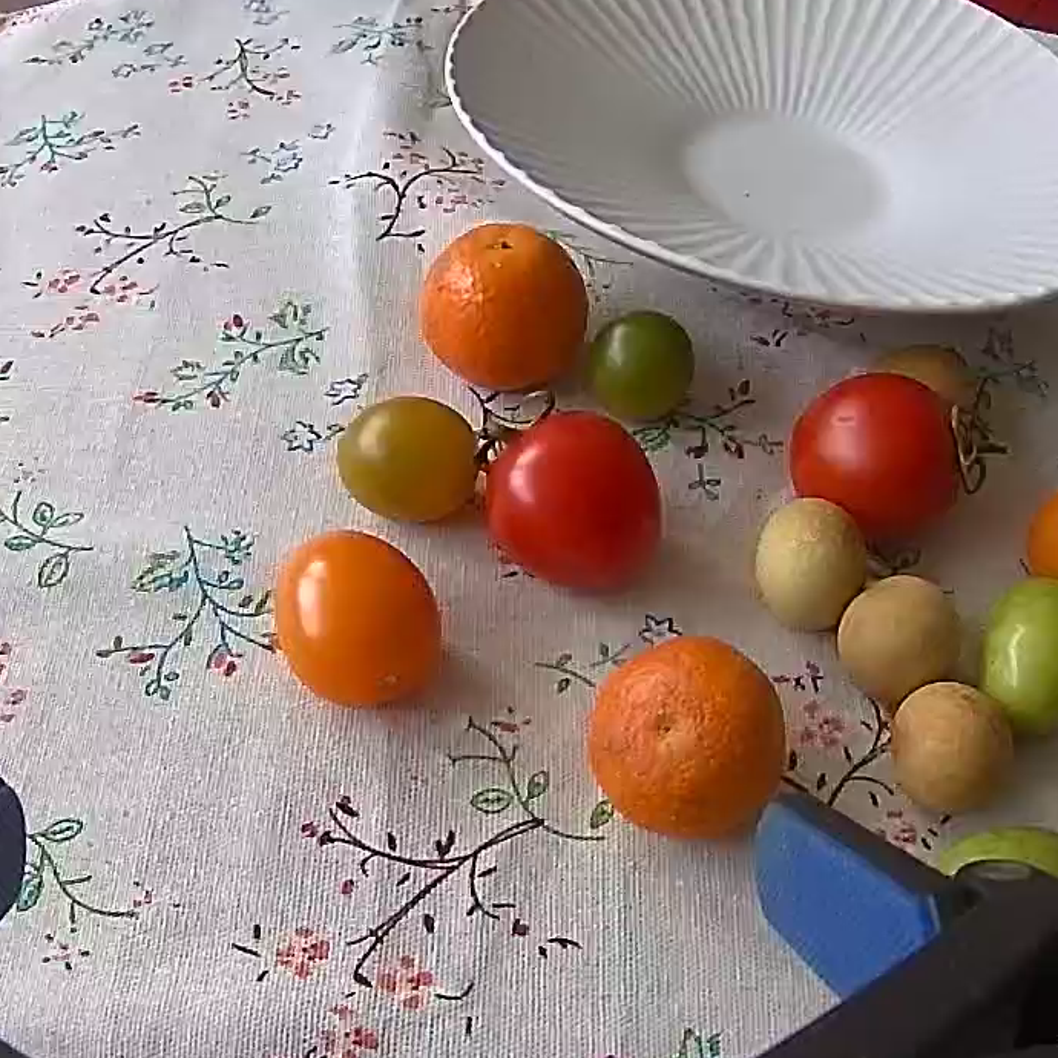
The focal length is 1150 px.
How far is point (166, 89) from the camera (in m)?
0.39
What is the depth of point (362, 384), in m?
0.29
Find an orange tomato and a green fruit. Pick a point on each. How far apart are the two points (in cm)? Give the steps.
Orange tomato: at (351, 607), depth ≈ 21.7 cm
Green fruit: at (641, 365), depth ≈ 26.0 cm
Gap across the image ≈ 8.4 cm
Depth gap = 26.0 - 21.7 = 4.3 cm
Straight-line distance = √(gap across the image² + depth gap²) = √(8.4² + 4.3²) = 9.4 cm
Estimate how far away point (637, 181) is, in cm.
30.7
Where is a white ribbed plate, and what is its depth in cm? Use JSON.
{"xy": [761, 117], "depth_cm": 34.3}
